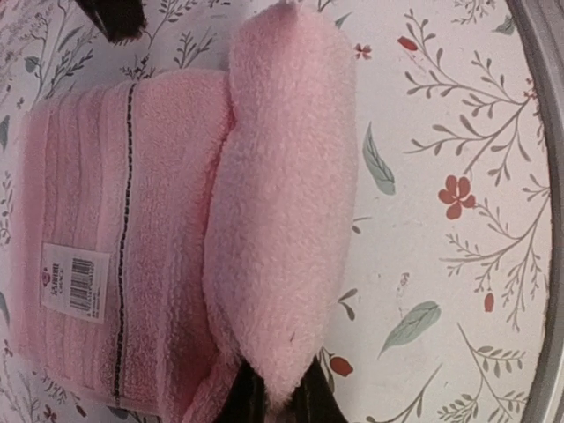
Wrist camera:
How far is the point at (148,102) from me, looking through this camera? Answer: About 4.4 inches.
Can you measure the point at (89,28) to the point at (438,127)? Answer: I'd say 9.1 inches.
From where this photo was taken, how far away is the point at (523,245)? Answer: 4.1 inches from the camera.
